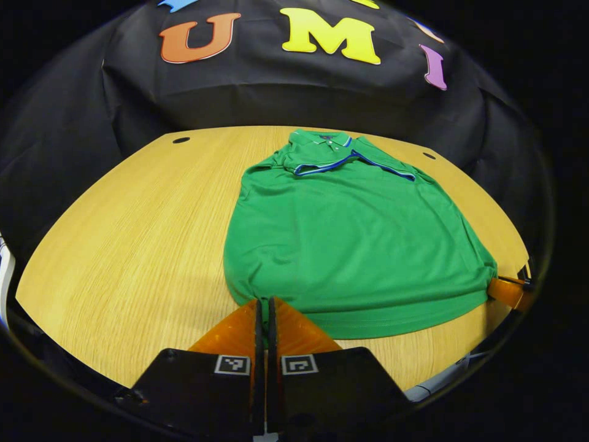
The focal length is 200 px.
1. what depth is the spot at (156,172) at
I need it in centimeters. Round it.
Approx. 30 centimeters.
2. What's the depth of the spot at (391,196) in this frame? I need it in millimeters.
Approx. 273 millimeters.
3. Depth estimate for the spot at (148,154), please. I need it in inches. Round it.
Approx. 15 inches.
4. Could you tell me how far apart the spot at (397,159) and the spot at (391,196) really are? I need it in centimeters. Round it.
Approx. 24 centimeters.
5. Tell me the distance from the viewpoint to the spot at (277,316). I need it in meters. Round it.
Approx. 0.12 meters.
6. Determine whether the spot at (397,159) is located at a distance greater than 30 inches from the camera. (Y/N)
N.
